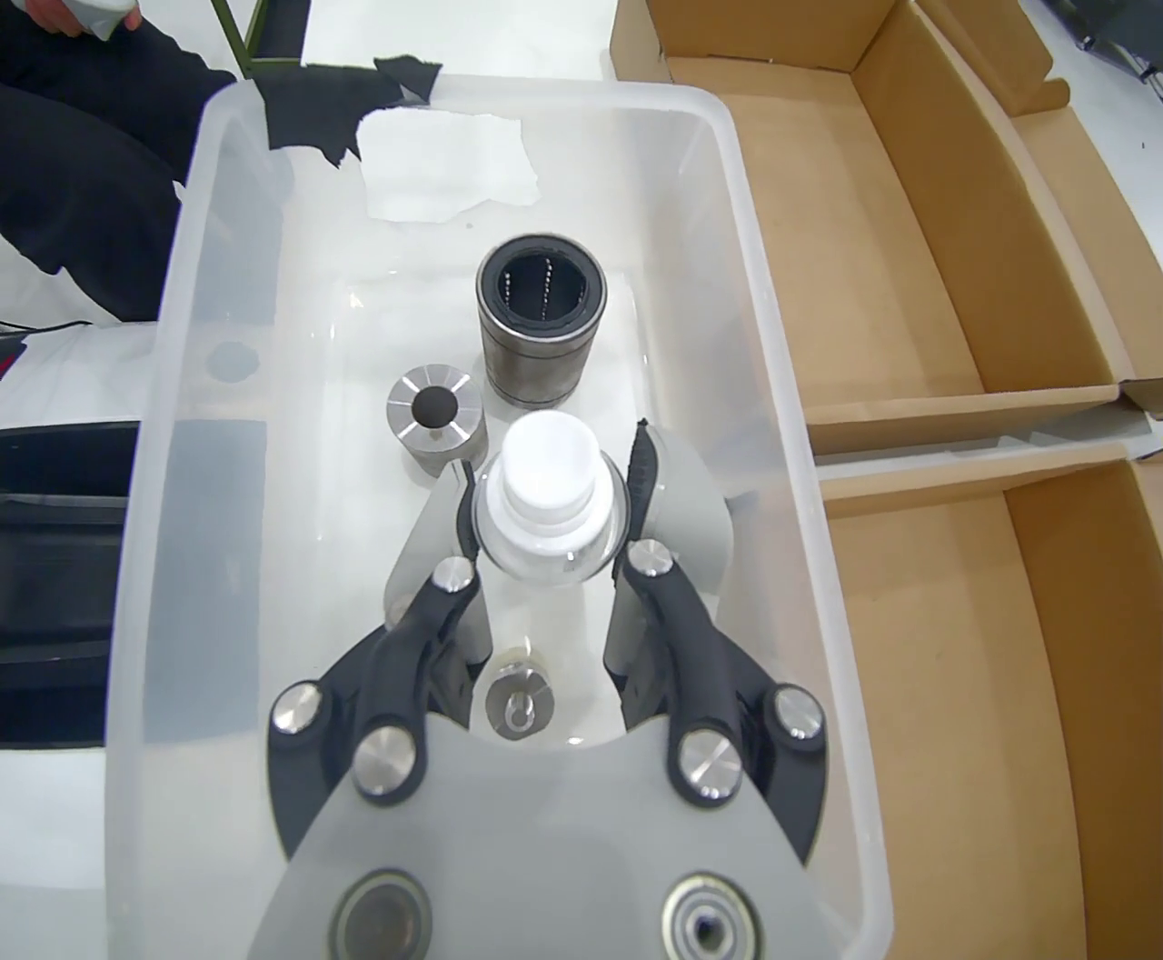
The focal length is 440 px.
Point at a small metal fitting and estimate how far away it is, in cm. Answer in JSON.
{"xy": [517, 701], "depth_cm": 15.0}
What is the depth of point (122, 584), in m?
0.10
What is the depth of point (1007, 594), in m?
0.23
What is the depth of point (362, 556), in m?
0.20
